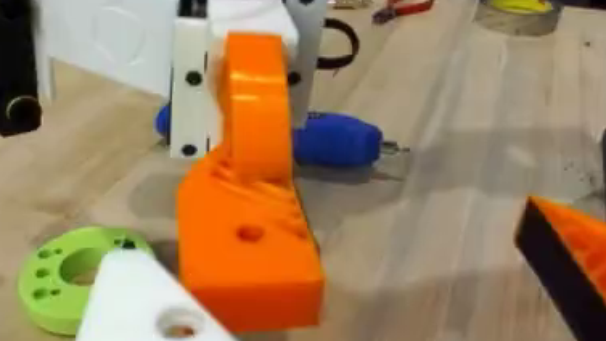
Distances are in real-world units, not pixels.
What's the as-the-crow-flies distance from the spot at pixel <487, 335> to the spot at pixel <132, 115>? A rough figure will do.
roughly 397 millimeters
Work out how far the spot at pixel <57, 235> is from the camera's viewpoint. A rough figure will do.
roughly 431 millimeters
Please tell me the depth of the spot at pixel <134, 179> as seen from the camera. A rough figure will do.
roughly 498 millimeters
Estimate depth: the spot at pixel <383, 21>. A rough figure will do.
roughly 835 millimeters
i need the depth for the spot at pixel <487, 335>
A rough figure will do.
roughly 372 millimeters
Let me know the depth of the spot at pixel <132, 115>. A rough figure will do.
roughly 593 millimeters
